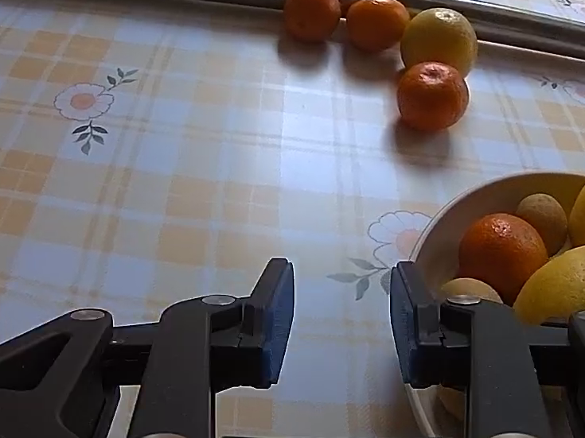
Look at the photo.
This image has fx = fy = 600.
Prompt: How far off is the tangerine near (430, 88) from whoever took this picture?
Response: Approximately 30.8 centimetres.

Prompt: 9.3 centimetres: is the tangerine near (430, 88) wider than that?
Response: nope

